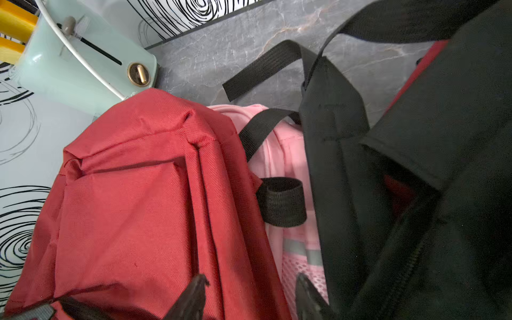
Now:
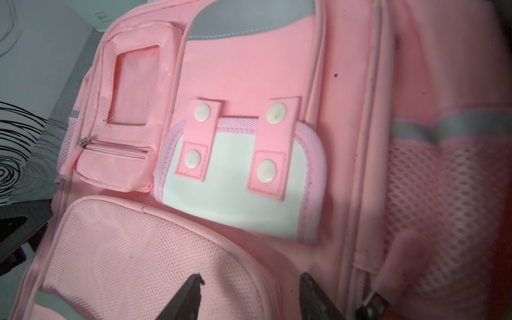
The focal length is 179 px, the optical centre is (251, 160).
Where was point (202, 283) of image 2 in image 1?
on the gripper
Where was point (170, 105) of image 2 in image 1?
hidden
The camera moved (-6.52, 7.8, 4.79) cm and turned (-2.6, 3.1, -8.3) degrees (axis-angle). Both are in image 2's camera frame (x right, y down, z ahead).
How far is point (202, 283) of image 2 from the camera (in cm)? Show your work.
In image 1: it moves with the camera, so can't triangulate
Depth: about 9.7 cm
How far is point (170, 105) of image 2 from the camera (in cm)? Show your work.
In image 1: hidden, so can't triangulate
Depth: about 15.1 cm
